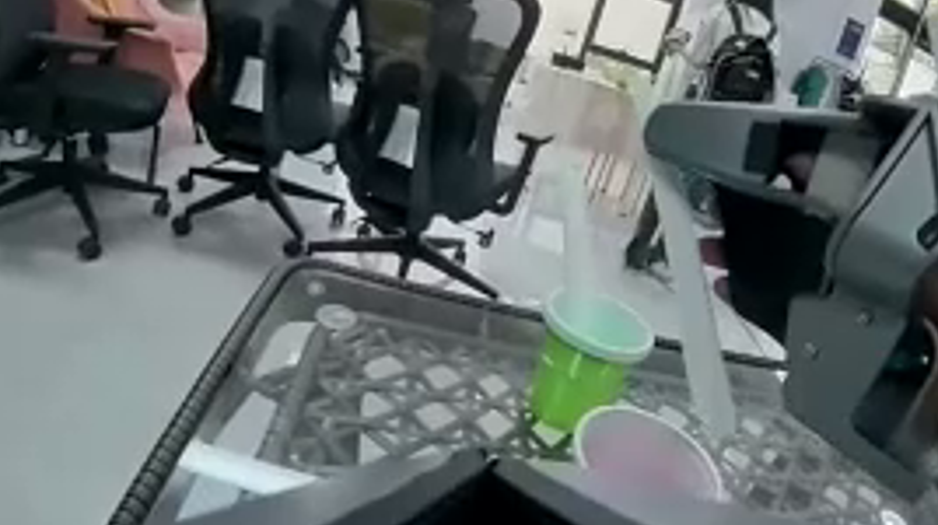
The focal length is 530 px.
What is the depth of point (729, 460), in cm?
37.1
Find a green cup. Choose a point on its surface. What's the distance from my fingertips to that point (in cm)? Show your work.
Where the fingertips would meet: pixel (515, 442), depth: about 11.0 cm
Green cup: pixel (596, 337), depth: about 32.8 cm
Ahead = object depth - fingertip depth = 32.8 - 11.0 = 21.8 cm
Right of the fingertips: about 6.7 cm
Down from the fingertips: about 3.5 cm
Straight-line distance = sqrt(ahead^2 + right^2 + down^2) = sqrt(21.8^2 + 6.7^2 + 3.5^2) = 23.1 cm
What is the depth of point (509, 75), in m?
1.295
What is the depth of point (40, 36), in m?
1.117
